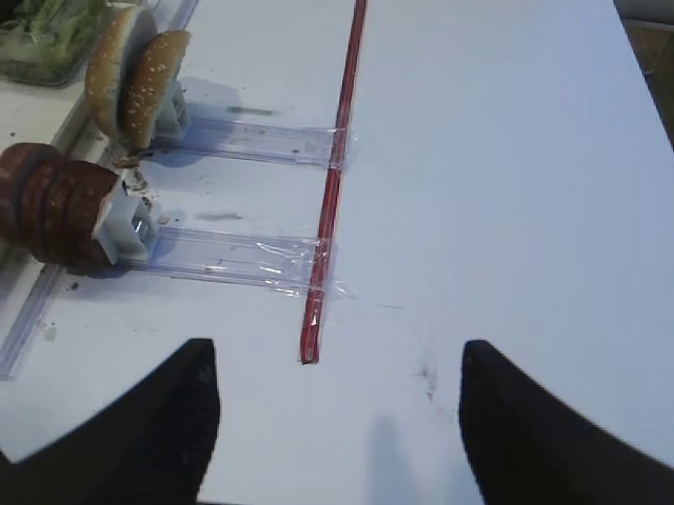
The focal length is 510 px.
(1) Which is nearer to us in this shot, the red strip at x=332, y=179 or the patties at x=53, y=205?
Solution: the patties
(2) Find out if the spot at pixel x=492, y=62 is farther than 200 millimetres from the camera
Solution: yes
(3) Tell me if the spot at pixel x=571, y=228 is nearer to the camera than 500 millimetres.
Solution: yes
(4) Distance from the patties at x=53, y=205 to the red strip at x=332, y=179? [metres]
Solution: 0.181 metres
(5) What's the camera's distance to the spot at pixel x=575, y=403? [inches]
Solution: 11.4 inches
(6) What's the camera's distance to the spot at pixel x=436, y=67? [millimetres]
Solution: 464 millimetres
